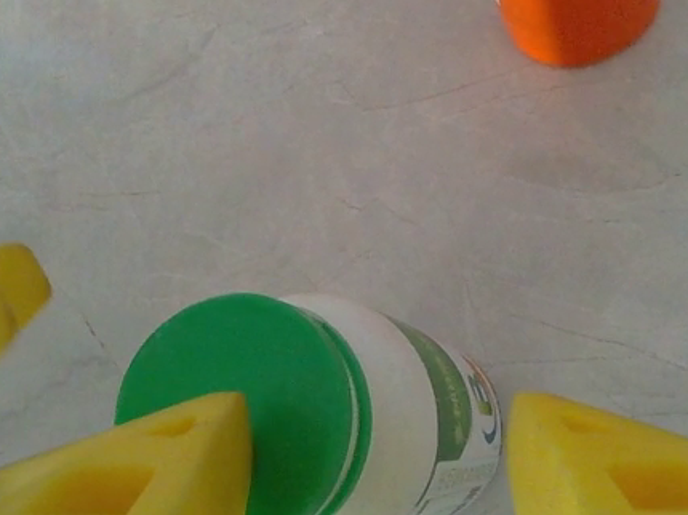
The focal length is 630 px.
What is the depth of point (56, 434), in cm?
24.4
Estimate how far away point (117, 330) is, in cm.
25.0
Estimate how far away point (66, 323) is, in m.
0.26
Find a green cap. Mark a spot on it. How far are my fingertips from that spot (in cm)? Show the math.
Where the fingertips would meet: pixel (375, 427), depth ~ 9.3 cm
Green cap: pixel (261, 347), depth ~ 9.6 cm
Forward = object depth - fingertip depth = 9.6 - 9.3 = 0.3 cm
Right of the fingertips ~ -1.7 cm
Down from the fingertips ~ -1.1 cm
Total distance = sqrt(forward**2 + right**2 + down**2) = sqrt(0.3**2 + (-1.7)**2 + (-1.1)**2) = 2.0 cm
